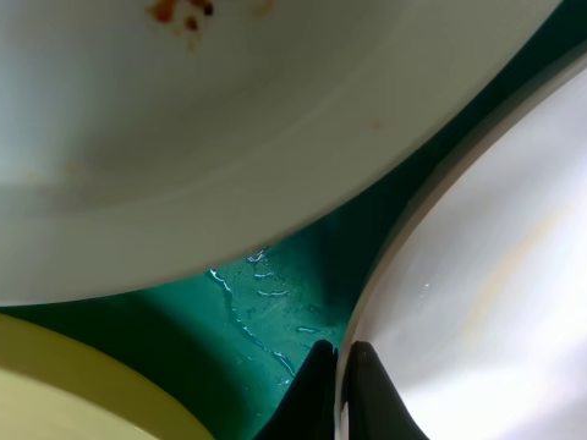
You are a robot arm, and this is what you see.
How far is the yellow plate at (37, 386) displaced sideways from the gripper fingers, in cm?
Left: 6.1 cm

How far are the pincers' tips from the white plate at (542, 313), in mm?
Roughly 55 mm

